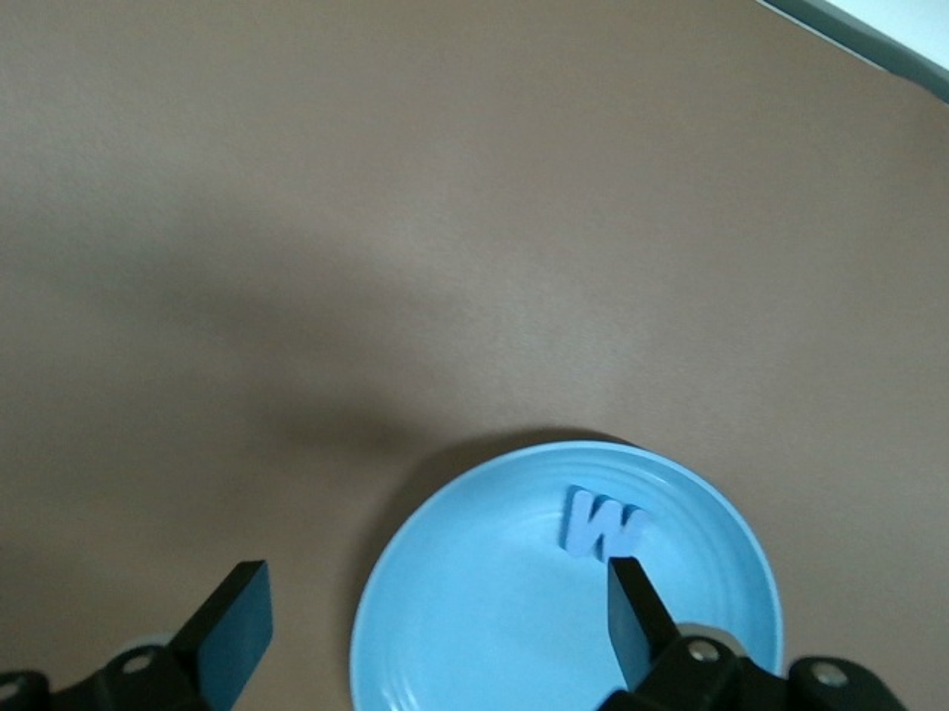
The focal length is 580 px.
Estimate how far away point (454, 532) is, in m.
0.260
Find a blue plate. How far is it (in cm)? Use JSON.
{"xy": [482, 613], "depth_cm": 26.8}
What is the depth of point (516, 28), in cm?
25.9
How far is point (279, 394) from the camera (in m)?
0.258
